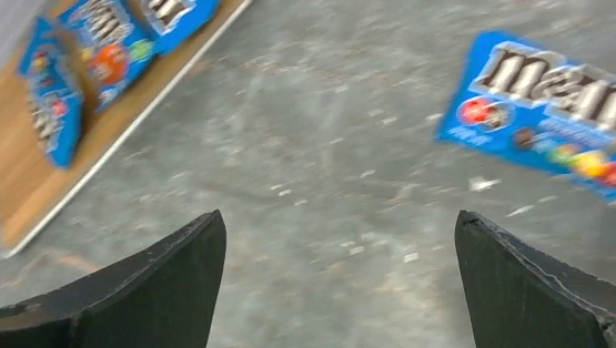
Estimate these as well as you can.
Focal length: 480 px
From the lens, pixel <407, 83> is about 26.9cm away.
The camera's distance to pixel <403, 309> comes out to 23.9cm.
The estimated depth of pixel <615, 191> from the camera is 18.7cm.
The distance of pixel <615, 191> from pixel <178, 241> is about 17.2cm.
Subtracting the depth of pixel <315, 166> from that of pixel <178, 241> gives -17.2cm.
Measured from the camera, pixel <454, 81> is 25.5cm away.
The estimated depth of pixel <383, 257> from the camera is 25.1cm.
